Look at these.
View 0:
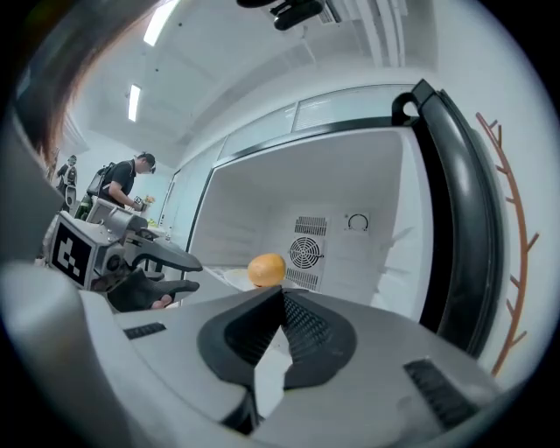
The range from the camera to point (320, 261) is 11.9 inches.
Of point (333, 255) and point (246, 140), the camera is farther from point (246, 140).
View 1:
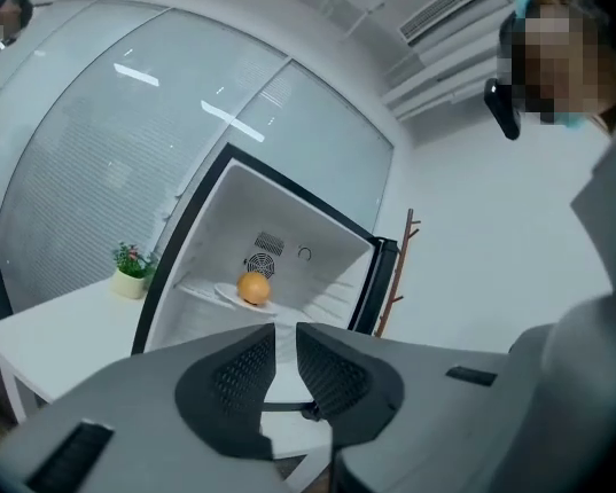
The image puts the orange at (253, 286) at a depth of 13.2 inches.
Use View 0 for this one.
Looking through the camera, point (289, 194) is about 13.2 inches away.
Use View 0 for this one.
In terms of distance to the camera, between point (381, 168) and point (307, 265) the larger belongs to point (307, 265).
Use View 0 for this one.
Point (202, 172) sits 66.0 inches from the camera.
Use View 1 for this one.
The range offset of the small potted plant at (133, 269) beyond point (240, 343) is 13.4 inches.
